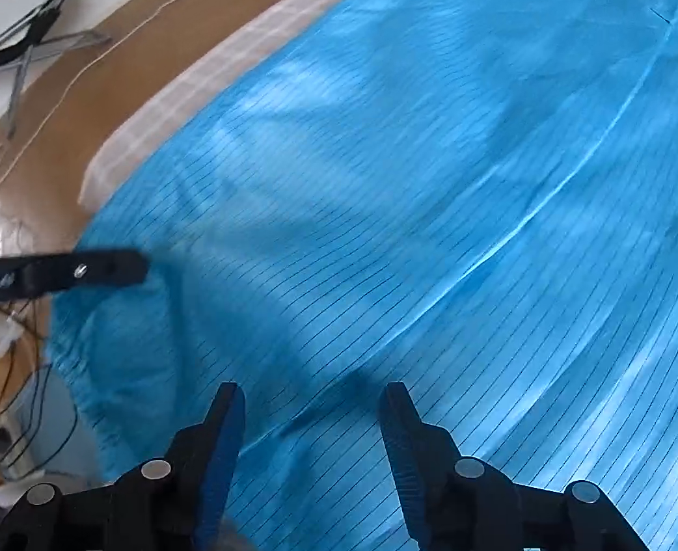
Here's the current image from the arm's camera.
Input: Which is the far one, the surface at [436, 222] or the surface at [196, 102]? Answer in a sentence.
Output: In this photo, of the surface at [436, 222] and the surface at [196, 102], the more distant one is the surface at [196, 102].
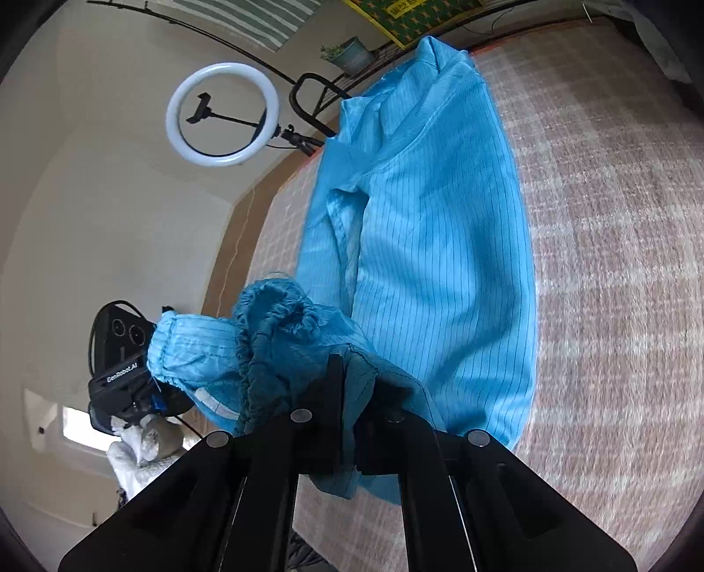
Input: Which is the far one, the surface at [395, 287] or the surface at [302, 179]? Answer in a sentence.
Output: In this photo, of the surface at [395, 287] and the surface at [302, 179], the more distant one is the surface at [302, 179].
